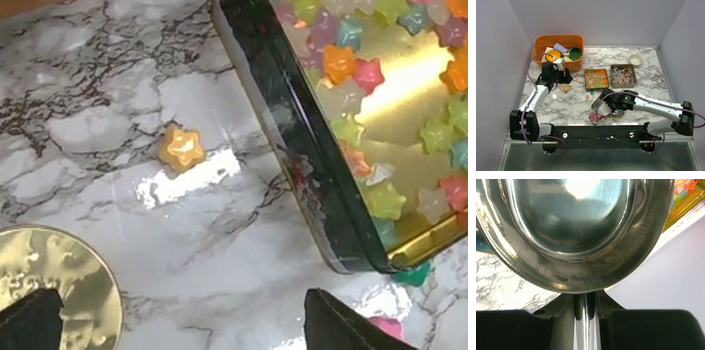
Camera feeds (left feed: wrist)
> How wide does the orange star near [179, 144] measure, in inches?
Approximately 0.9 inches.
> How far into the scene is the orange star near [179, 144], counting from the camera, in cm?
27.9 centimetres or so.
